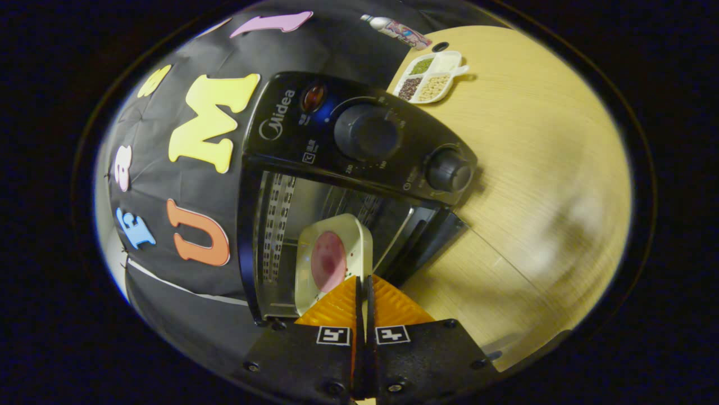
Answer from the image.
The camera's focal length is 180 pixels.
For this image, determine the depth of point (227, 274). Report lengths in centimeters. 61.4 centimeters
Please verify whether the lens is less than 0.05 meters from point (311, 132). no
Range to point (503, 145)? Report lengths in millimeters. 133 millimeters
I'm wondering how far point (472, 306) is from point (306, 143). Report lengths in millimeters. 217 millimeters
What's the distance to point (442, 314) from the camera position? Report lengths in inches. 6.1 inches
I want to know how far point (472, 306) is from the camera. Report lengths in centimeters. 12.8 centimeters
